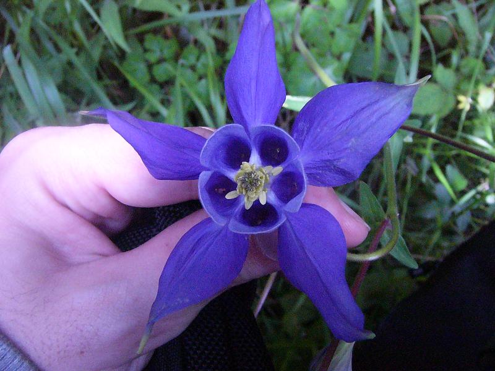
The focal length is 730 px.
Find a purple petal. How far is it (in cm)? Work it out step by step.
Location: (320, 268)
Edges: (297, 213), (351, 341)
Span in the image = √((351 - 297)² + (341 - 213)²) = 139 px
Actual span ≈ 2.6 cm
Depth = focal length · actual span / span in the image = 730 · 2.6 / 139 = 13.7 cm
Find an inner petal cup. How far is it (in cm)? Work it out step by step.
Location: (256, 219)
Edges: (229, 223), (284, 214)
Span in the image = √((284 - 229)² + (223 - 214)²) = 56 px
Actual span ≈ 1.1 cm
Depth = focal length · actual span / span in the image = 730 · 1.1 / 56 = 14.3 cm
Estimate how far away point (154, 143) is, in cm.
13.4
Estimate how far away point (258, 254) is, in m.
0.15
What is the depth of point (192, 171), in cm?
14.2
